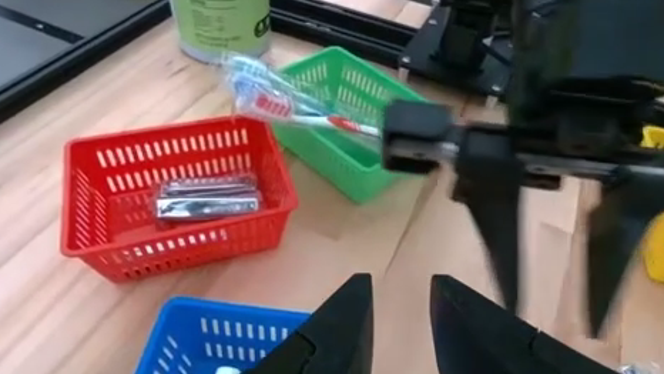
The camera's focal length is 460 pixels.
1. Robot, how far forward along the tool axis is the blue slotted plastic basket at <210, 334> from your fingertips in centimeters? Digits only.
15
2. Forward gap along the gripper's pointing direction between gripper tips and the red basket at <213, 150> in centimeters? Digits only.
29
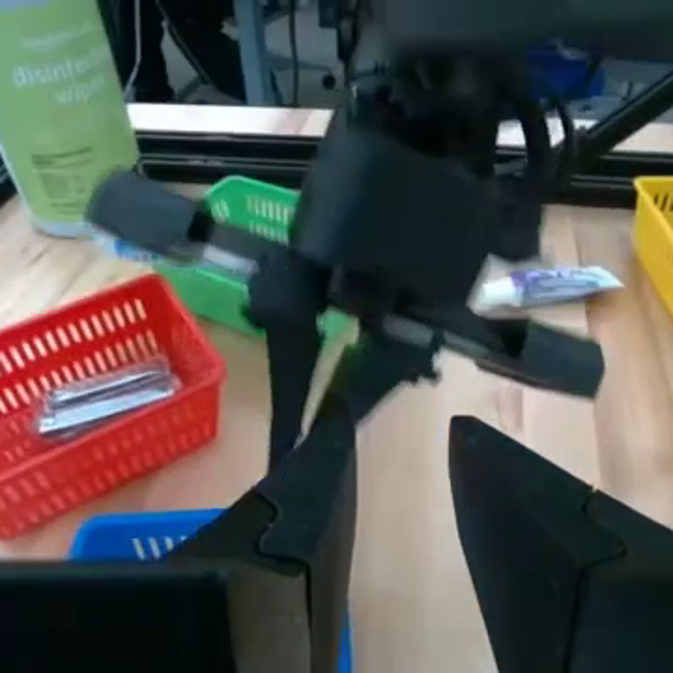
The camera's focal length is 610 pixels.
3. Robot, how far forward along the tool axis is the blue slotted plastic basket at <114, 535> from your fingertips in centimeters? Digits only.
12
